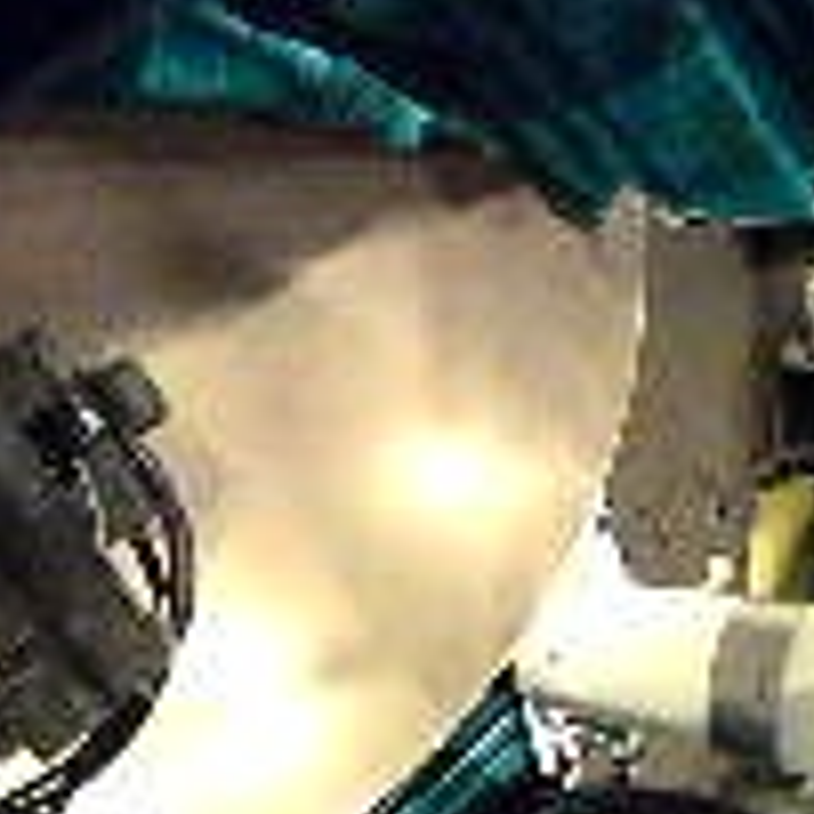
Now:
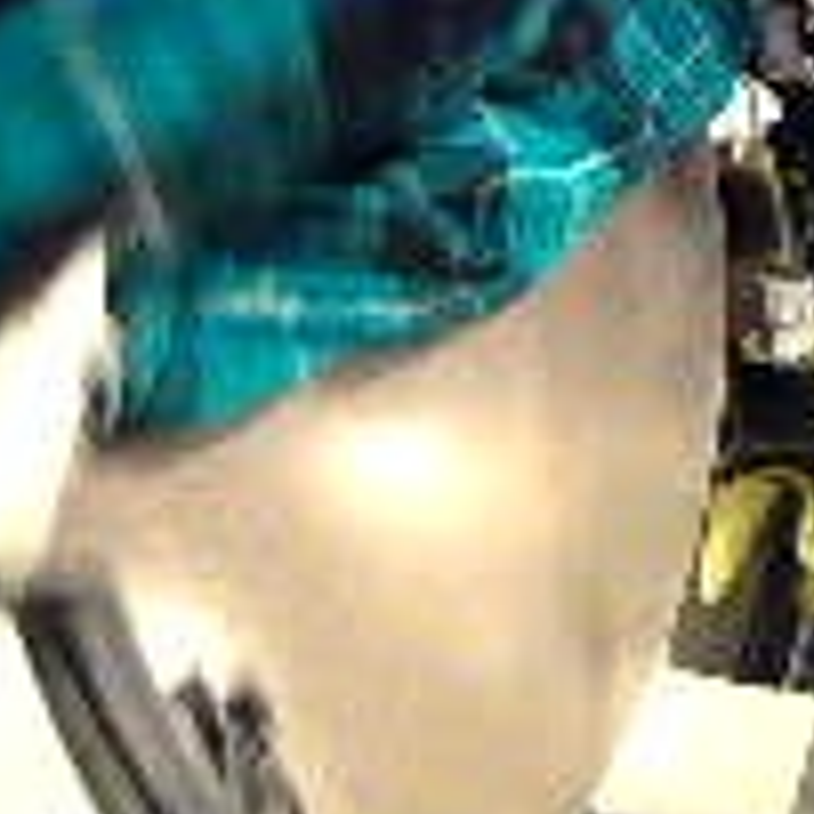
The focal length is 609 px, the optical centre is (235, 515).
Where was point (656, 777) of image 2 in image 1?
[593, 654]
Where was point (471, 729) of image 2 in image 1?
[403, 533]
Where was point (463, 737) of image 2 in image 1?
[397, 537]
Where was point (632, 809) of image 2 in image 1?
[576, 686]
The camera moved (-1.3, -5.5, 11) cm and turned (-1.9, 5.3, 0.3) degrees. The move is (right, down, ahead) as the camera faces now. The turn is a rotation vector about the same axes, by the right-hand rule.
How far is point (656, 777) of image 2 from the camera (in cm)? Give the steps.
Match in image 1: (593, 654)
Lens distortion: too large to triangulate
Depth ≈ 25.0 cm
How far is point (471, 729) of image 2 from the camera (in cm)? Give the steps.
Match in image 1: (403, 533)
Lens distortion: too large to triangulate
Depth ≈ 14.2 cm
